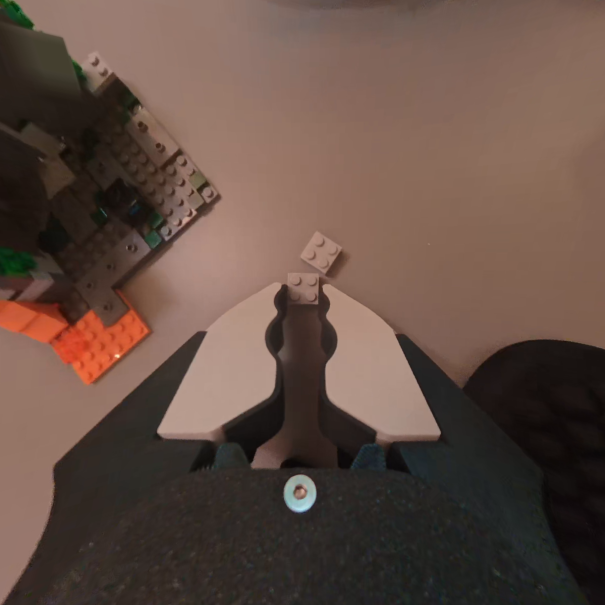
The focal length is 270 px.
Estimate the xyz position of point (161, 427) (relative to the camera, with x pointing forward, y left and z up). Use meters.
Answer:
(0.063, 0.033, -0.029)

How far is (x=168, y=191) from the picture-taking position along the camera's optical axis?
154 millimetres

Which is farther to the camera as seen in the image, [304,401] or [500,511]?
[304,401]

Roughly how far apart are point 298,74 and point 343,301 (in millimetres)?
135

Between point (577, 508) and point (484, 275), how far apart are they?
0.107 meters

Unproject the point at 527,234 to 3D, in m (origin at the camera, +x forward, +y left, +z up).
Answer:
(0.137, -0.115, 0.035)

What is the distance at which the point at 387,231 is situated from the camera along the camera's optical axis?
145mm

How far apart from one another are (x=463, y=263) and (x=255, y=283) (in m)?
0.111

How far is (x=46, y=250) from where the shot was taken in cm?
15.7

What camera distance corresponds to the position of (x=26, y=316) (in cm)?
14.2

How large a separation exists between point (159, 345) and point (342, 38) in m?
0.200

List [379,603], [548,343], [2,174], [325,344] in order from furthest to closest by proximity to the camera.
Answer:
[2,174]
[548,343]
[325,344]
[379,603]

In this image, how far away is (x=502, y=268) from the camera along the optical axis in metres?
0.138

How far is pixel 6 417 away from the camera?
0.164 meters

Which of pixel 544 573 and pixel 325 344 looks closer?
pixel 544 573

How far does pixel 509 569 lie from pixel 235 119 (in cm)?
19.8

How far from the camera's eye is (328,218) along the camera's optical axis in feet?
0.488

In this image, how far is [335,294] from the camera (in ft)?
0.381

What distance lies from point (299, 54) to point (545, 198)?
152 mm

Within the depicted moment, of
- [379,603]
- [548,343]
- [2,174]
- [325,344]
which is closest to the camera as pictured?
[379,603]

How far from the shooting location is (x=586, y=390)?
0.114 metres

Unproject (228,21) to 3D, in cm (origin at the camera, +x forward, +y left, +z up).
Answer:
(15.8, 4.3, 16.1)
